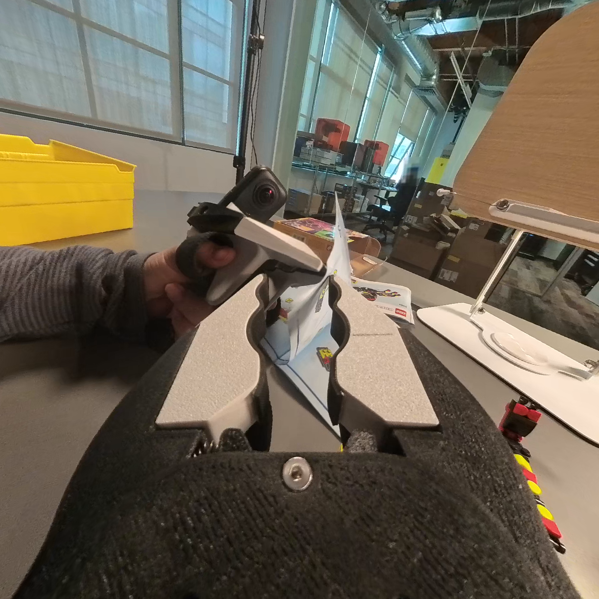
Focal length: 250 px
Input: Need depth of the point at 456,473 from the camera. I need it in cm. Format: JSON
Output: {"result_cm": 5.4}
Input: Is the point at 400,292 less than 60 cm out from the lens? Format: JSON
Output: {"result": true}
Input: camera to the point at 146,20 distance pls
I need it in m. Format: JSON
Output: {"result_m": 2.152}
